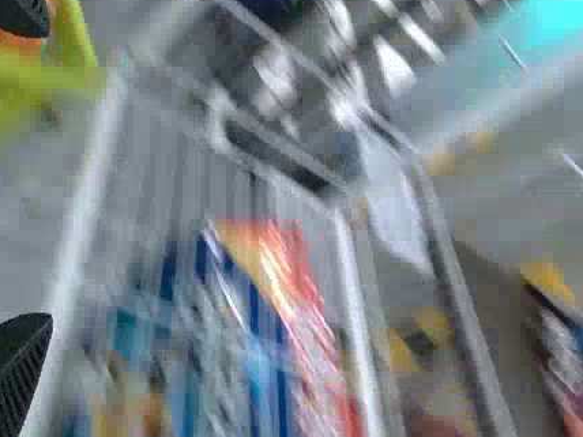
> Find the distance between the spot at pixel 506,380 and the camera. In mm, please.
1079
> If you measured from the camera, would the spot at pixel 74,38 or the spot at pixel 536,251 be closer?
spot at pixel 74,38
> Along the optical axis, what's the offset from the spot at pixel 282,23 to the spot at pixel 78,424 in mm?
-1584
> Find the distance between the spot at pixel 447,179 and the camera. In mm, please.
2011
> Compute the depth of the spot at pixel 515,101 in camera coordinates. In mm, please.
436
